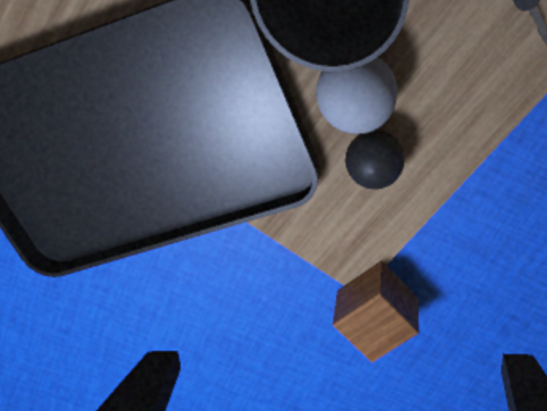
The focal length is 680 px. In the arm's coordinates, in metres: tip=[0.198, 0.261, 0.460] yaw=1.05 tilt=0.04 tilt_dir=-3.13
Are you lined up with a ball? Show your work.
Ball: pixel (357, 97)
Where the gripper would land: (383, 1)
Offset right in the image ≈ -0.015 m
Offset up in the image ≈ -0.051 m
Image right, in the arm's axes = (cos(yaw), sin(yaw)) = (cos(1.05), sin(1.05)) = (0.498, 0.867)
Image up, in the arm's axes = (-sin(yaw), cos(yaw)) = (-0.867, 0.498)
Move = offset right * image right + offset up * image up = -0.015 * (0.498, 0.867) + (-0.051) * (-0.867, 0.498) = (0.037, -0.038) m
Goal = tip + move = (0.198, 0.261) + (0.037, -0.038) = (0.235, 0.223) m
Length of the move = sqrt(0.037^2 + (-0.038)^2) = 0.053 m
Lined up (within 0.02 m)? 0.053 >= 0.02, so no
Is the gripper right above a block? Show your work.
Block: pixel (376, 311)
Where the gripper would land: (383, 1)
Offset right in the image ≈ -0.003 m
Offset up in the image ≈ -0.229 m
Image right, in the arm's axes = (cos(yaw), sin(yaw)) = (cos(1.05), sin(1.05)) = (0.498, 0.867)
Image up, in the arm's axes = (-sin(yaw), cos(yaw)) = (-0.867, 0.498)
Move = offset right * image right + offset up * image up = -0.003 * (0.498, 0.867) + (-0.229) * (-0.867, 0.498) = (0.197, -0.117) m
Goal = tip + move = (0.198, 0.261) + (0.197, -0.117) = (0.395, 0.144) m
Length of the move = sqrt(0.197^2 + (-0.117)^2) = 0.229 m
Lined up (within 0.02 m)? 0.229 >= 0.02, so no
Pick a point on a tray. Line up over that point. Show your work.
Tray: pixel (138, 134)
Where the gripper would land: (383, 1)
Offset right in the image ≈ -0.187 m
Offset up in the image ≈ -0.099 m
Image right, in the arm's axes = (cos(yaw), sin(yaw)) = (cos(1.05), sin(1.05)) = (0.498, 0.867)
Image up, in the arm's axes = (-sin(yaw), cos(yaw)) = (-0.867, 0.498)
Move = offset right * image right + offset up * image up = -0.187 * (0.498, 0.867) + (-0.099) * (-0.867, 0.498) = (-0.007, -0.211) m
Goal = tip + move = (0.198, 0.261) + (-0.007, -0.211) = (0.191, 0.050) m
Length of the move = sqrt((-0.007)^2 + (-0.211)^2) = 0.211 m
Lined up already (within 0.02 m)? 0.211 >= 0.02, so no
